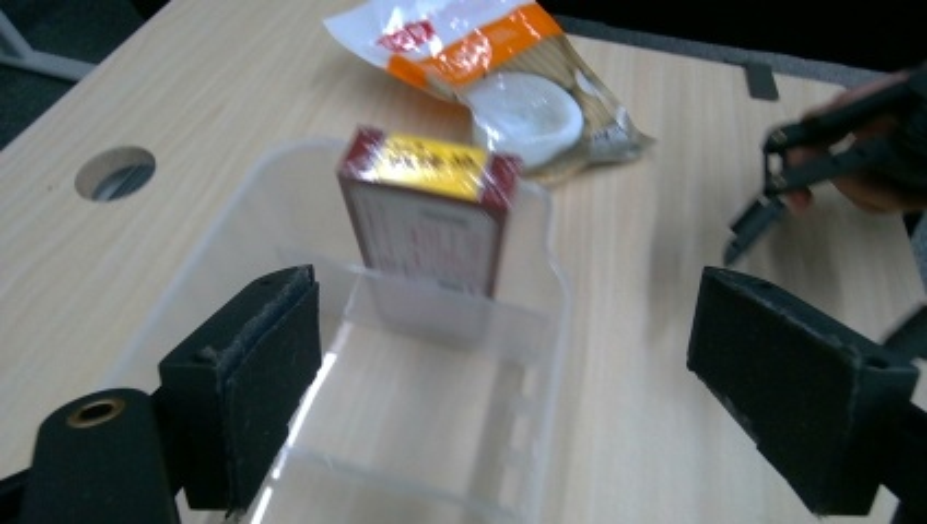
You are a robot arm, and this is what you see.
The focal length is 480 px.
The true width of the box near column 427, row 188 is 5.6 centimetres.
The box near column 427, row 188 is at a depth of 15.4 centimetres.
